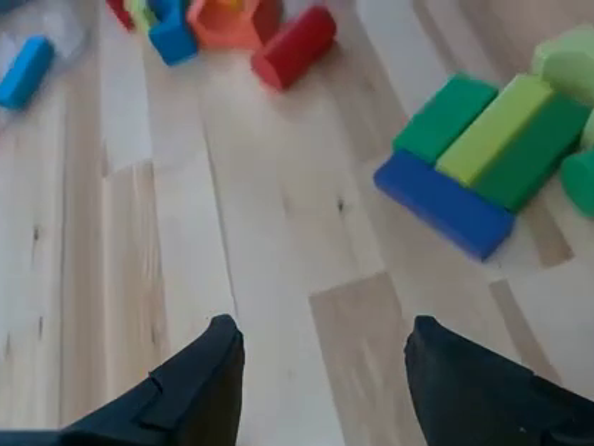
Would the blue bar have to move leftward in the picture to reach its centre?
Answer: Yes
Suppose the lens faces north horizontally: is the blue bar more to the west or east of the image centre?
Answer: East
